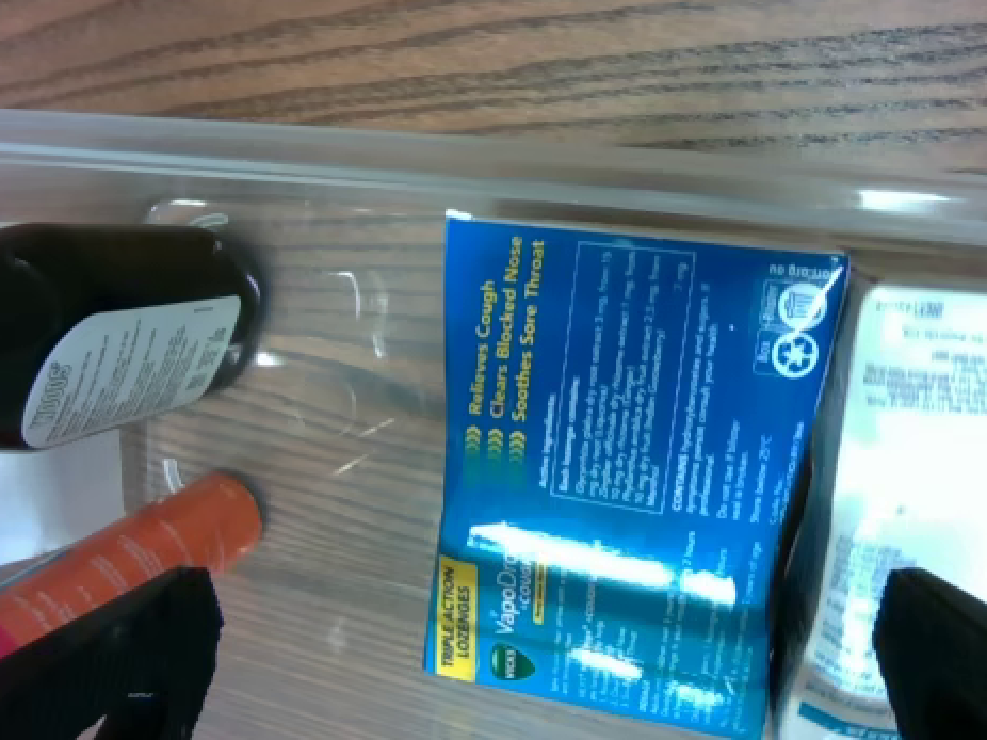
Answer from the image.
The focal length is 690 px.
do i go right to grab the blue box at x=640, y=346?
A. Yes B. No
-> A
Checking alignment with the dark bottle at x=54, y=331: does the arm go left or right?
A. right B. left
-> B
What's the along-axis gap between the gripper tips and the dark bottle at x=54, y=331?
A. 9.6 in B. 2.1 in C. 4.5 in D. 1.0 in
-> B
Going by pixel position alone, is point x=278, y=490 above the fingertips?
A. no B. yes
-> B
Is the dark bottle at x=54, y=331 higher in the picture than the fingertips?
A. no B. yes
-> B
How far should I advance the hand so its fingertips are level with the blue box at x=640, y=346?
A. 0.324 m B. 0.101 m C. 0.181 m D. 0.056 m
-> D
